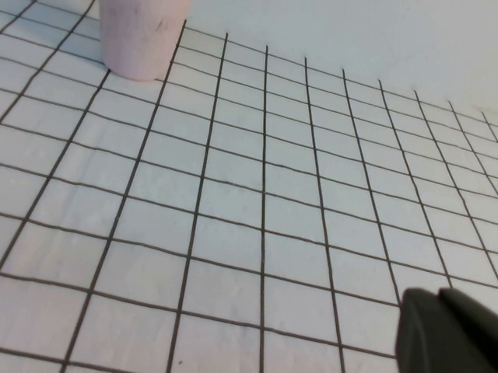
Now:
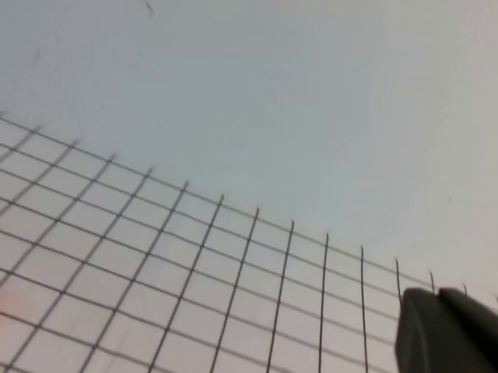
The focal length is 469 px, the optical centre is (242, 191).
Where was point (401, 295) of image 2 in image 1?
[387, 108]
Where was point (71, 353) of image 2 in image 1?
[43, 146]
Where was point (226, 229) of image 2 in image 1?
[198, 50]
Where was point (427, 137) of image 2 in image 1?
out of view
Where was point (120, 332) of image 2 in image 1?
[95, 130]
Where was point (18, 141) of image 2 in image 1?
out of view
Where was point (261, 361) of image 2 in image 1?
[254, 156]
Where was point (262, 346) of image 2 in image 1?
[254, 145]
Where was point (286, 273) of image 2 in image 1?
[269, 88]
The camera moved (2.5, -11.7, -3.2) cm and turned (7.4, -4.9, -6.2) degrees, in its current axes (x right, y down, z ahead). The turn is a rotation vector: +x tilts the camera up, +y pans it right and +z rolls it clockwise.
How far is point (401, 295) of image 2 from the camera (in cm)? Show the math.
Match in image 1: (387, 108)
Lens distortion: small
Without the rotation = (387, 108) rotated by (-7.4, 4.9, 6.2) degrees = (435, 186)
Disparity in y = 186 - 295 = -109 px
Pixels from centre = 186 - 191 = -5 px
Depth = (focal length · move down - pixels from centre · move ahead) / disparity = (469 · (-11.7) - (-5) · (-3.2)) / (-109) = (-5487.3 - 16) / (-109) = -5503.3 / (-109) = 50.5 cm
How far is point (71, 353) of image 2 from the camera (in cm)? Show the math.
Match in image 1: (43, 146)
Lens distortion: small
Without the rotation = (43, 146) rotated by (-7.4, 4.9, 6.2) degrees = (92, 189)
Disparity in y = 189 - 353 = -164 px
Pixels from centre = 189 - 191 = -2 px
Depth = (focal length · move down - pixels from centre · move ahead) / disparity = (469 · (-11.7) - (-2) · (-3.2)) / (-164) = (-5487.3 - 6.4) / (-164) = -5493.7 / (-164) = 33.5 cm
